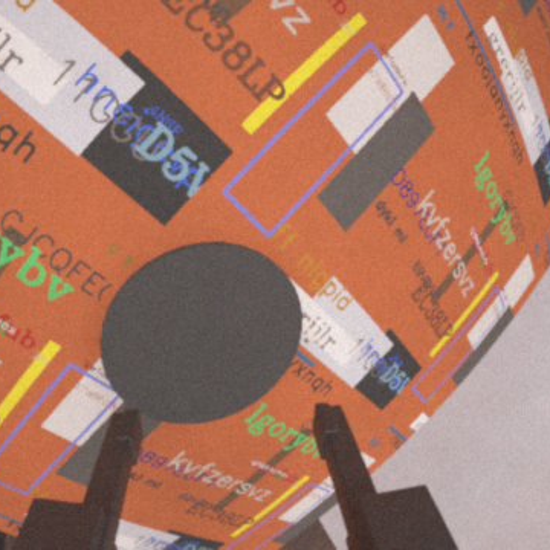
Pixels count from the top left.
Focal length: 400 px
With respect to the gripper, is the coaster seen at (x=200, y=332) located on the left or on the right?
I'd say left.
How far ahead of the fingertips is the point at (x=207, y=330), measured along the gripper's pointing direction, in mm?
Approximately 41mm.
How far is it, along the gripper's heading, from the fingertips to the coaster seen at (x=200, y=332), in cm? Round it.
Roughly 4cm.
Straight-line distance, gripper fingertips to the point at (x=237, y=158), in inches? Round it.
I'd put it at 4in.
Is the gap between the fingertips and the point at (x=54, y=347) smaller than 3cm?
no
